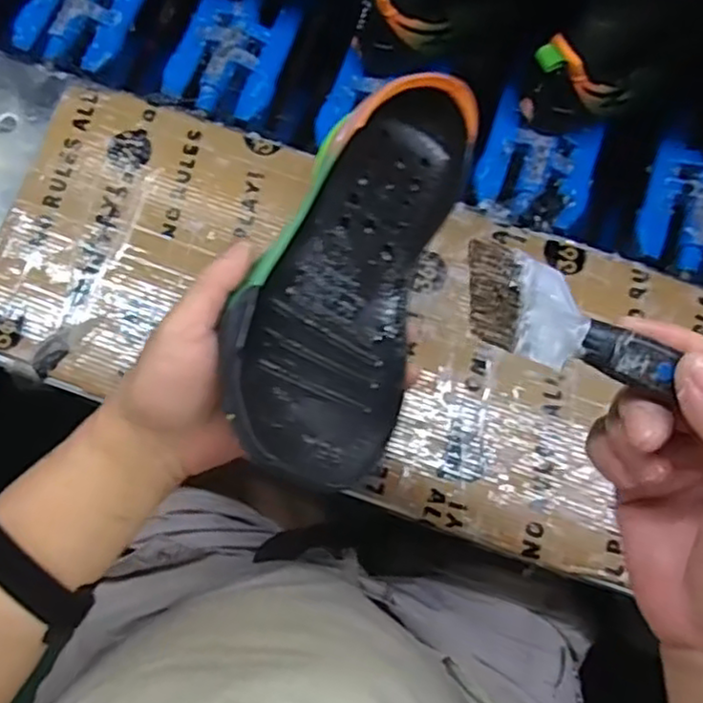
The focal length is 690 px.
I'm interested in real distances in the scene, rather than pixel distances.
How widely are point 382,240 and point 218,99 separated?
0.932 feet

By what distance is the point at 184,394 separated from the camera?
34.2 cm

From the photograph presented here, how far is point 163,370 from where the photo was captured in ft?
1.113

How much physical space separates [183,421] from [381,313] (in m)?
0.122

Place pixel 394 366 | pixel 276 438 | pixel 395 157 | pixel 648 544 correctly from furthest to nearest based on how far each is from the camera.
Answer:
pixel 395 157 → pixel 394 366 → pixel 276 438 → pixel 648 544

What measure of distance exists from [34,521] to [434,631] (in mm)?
307

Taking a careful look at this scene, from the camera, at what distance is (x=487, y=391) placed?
0.506 metres

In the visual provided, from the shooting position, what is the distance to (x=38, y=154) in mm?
528

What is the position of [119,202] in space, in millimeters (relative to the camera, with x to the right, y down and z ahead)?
(-178, -114, 524)

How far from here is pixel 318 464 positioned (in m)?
0.332

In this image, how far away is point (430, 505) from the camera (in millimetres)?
483

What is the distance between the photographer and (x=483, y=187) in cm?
59.3

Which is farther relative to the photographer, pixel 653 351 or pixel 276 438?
pixel 276 438

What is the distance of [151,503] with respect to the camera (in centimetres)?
37.2

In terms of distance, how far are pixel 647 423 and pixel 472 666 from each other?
12.35 inches

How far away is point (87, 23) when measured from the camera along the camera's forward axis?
0.608 m

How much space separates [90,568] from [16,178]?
0.323 meters

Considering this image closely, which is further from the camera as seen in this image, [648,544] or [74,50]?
[74,50]

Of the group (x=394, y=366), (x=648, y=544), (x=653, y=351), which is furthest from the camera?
(x=394, y=366)

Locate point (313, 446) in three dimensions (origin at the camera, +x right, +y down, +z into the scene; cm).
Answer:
(-1.9, 4.7, 33.6)

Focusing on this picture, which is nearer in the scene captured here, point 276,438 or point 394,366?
point 276,438

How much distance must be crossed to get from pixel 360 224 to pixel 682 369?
19.5 centimetres

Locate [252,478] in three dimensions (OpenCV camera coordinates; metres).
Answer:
(-0.087, 0.111, 0.597)
